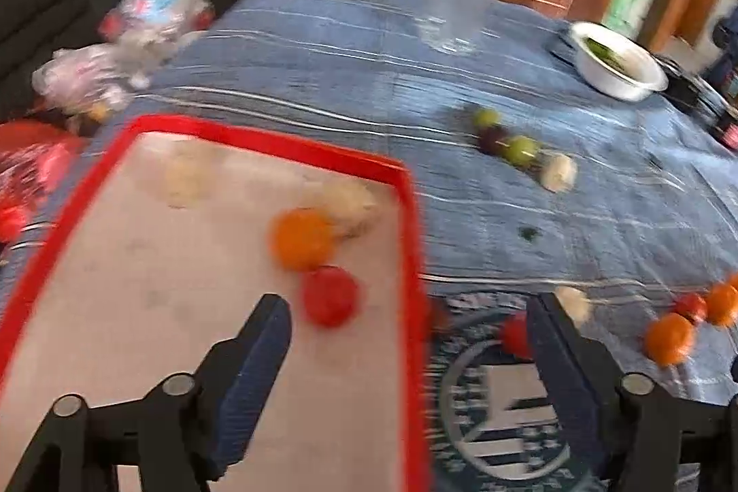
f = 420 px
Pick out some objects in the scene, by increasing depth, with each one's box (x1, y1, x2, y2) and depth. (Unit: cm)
1. red tomato: [302, 265, 360, 328], 19.9 cm
2. orange fruit: [270, 208, 335, 272], 21.6 cm
3. red tomato: [498, 312, 533, 361], 21.9 cm
4. orange fruit: [644, 313, 696, 367], 22.2 cm
5. red tomato: [671, 293, 708, 325], 24.8 cm
6. green fruit: [503, 135, 540, 169], 35.0 cm
7. green fruit: [473, 108, 502, 131], 37.2 cm
8. white bowl: [568, 22, 669, 102], 52.3 cm
9. clear plastic bag: [32, 45, 135, 121], 59.9 cm

